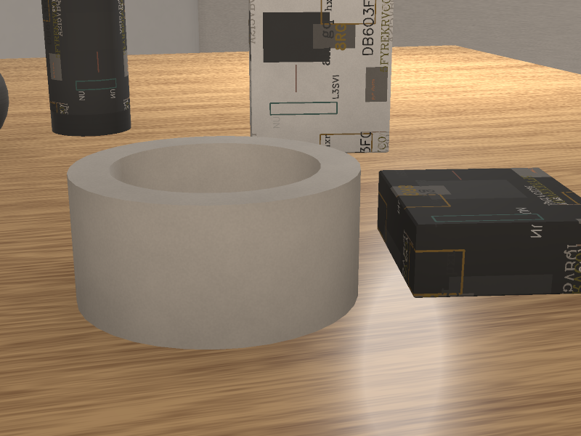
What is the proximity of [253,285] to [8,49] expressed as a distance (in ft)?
11.146

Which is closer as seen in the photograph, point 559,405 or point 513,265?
point 559,405

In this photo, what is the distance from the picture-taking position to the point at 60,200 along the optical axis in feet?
1.471

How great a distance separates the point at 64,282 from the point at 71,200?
0.170ft

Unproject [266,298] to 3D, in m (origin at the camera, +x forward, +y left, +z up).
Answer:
(0.279, 0.008, -0.026)

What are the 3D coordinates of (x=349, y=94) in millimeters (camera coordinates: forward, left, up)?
(540, -37, 76)

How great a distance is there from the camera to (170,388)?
0.256 metres

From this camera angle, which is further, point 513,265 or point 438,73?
point 438,73

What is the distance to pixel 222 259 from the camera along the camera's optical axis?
0.891ft

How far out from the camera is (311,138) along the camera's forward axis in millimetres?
546

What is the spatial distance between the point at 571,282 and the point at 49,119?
45.5cm

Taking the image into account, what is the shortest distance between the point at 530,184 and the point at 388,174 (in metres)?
0.060

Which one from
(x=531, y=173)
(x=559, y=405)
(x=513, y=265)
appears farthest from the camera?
(x=531, y=173)

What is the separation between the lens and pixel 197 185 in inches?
14.01

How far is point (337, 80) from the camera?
0.537 m

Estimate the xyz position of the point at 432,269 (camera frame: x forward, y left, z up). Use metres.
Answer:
(0.318, -0.052, -0.019)

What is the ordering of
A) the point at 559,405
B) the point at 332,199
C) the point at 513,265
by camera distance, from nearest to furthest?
the point at 559,405, the point at 332,199, the point at 513,265

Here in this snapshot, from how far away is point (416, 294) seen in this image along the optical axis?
0.321 m

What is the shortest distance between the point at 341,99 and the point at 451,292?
243 mm

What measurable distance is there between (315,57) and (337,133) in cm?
4.9

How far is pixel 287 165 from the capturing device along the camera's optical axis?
345 millimetres

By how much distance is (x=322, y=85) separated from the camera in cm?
53.7
